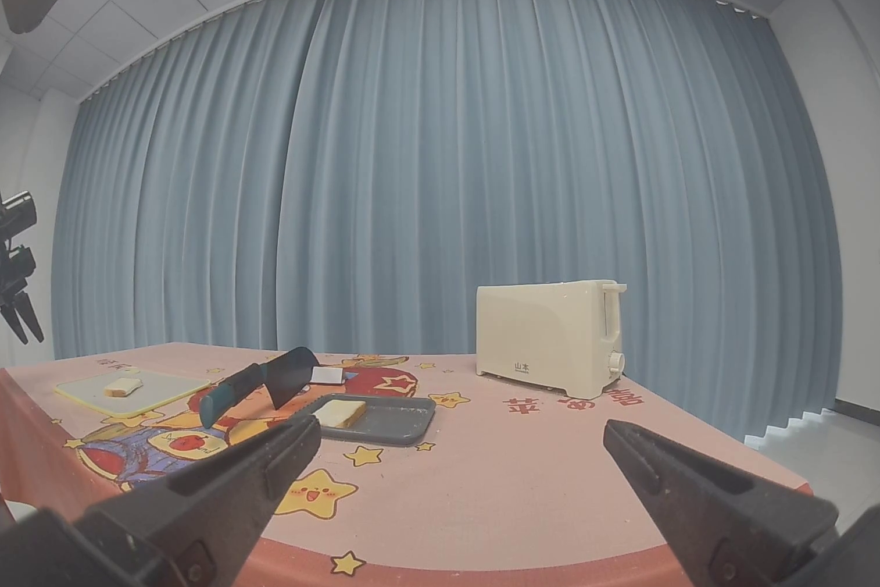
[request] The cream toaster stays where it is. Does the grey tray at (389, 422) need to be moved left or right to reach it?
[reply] Right
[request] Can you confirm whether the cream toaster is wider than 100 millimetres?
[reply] Yes
